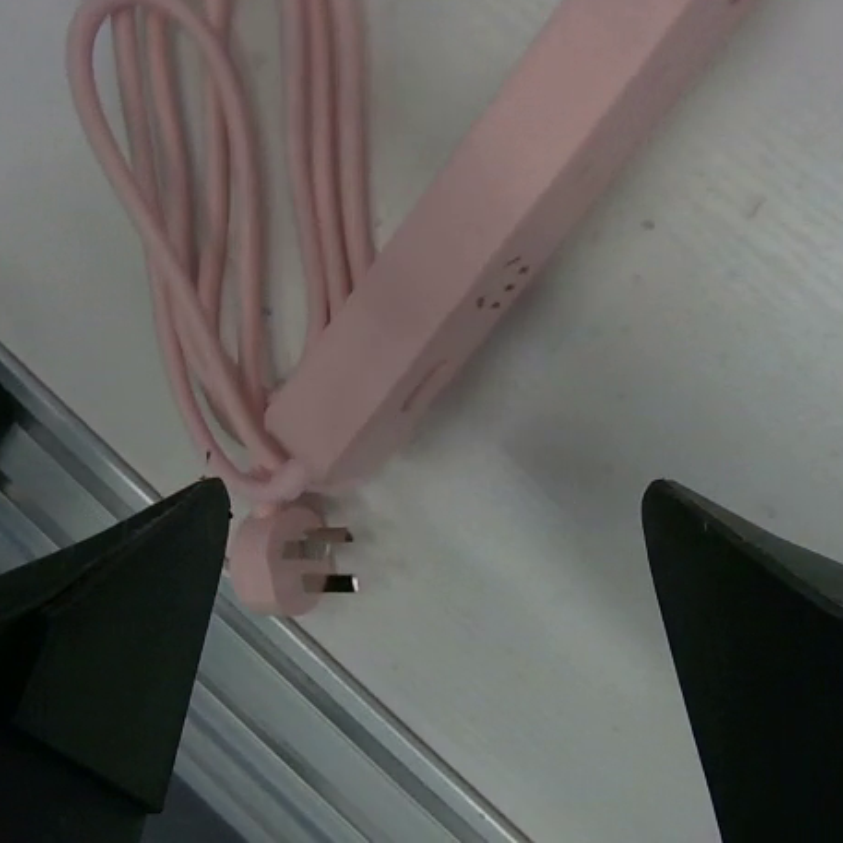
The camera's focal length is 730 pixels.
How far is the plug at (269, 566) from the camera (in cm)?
25.6
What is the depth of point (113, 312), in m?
0.261
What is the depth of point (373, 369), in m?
0.200
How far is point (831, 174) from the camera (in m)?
0.200
